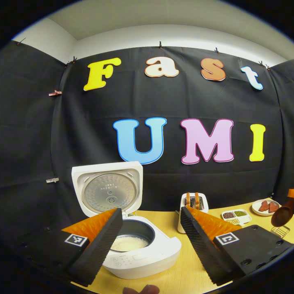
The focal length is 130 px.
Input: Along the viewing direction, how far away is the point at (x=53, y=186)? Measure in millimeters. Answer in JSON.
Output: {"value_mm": 755}
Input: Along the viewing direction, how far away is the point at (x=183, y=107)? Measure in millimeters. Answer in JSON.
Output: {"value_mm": 762}
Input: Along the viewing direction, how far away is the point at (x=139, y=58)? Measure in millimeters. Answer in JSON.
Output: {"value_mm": 785}
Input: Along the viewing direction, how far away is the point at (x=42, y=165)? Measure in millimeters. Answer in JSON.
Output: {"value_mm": 701}
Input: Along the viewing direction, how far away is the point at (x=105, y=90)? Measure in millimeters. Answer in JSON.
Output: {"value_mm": 803}
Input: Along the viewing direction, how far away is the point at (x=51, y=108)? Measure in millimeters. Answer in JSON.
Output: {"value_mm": 778}
